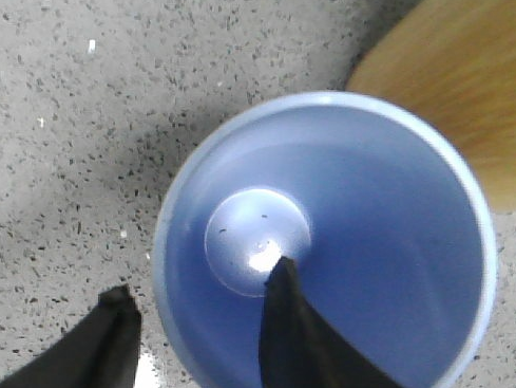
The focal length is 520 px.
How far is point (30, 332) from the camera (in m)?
0.21
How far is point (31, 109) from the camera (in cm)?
21.8
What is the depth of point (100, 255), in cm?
21.8
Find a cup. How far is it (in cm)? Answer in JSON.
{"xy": [340, 183], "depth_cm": 16.4}
